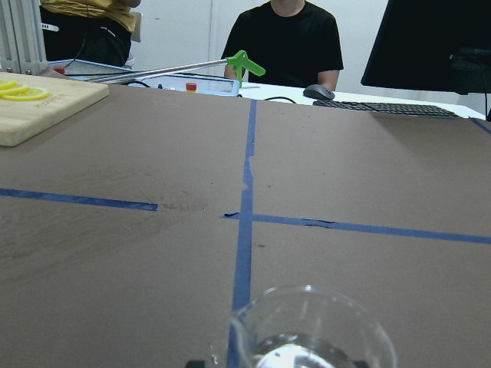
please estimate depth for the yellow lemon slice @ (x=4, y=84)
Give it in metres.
0.451 meters
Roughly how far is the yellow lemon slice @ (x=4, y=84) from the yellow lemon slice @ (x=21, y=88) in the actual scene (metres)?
0.020 meters
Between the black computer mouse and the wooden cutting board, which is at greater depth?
the black computer mouse
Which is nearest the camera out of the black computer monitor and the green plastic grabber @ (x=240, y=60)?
the black computer monitor
